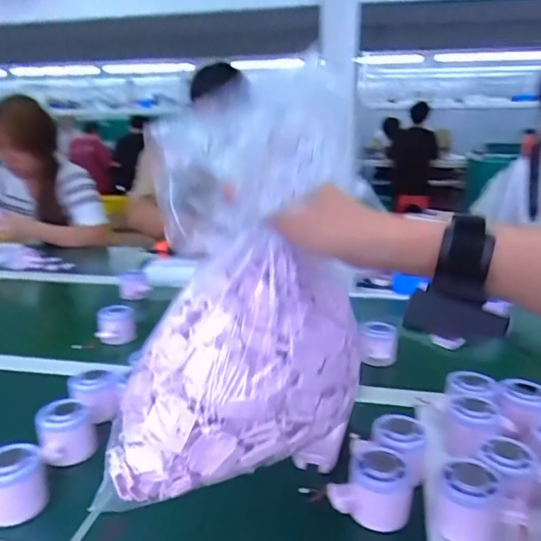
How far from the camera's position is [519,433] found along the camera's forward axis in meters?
0.528

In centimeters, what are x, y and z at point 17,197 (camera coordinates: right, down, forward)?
(-79.9, -22.9, 153.3)

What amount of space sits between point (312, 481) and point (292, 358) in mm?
209

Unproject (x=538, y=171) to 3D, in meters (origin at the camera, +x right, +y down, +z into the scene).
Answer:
(0.677, -0.249, 1.227)

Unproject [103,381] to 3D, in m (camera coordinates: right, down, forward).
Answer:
(-0.211, 0.141, 0.615)

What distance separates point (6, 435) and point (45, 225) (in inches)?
32.04

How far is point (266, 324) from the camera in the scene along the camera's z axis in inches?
14.60

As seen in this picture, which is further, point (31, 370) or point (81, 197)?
point (81, 197)

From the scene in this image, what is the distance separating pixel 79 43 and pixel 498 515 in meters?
1.387

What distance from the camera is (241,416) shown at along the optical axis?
1.187 ft

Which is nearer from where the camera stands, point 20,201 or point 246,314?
point 246,314

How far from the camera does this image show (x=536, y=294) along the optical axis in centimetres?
33.1

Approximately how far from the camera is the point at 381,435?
1.669 ft

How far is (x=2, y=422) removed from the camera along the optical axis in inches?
30.09

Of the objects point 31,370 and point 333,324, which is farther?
point 31,370

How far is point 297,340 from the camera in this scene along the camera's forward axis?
37.8 centimetres

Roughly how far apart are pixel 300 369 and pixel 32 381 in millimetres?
555

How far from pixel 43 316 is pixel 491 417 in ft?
3.980

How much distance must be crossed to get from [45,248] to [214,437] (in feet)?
4.294

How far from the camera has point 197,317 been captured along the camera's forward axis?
1.223ft

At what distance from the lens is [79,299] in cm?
133.5

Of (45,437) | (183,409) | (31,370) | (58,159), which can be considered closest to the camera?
(183,409)

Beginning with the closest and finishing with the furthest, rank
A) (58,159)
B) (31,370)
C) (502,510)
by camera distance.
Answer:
(502,510)
(31,370)
(58,159)
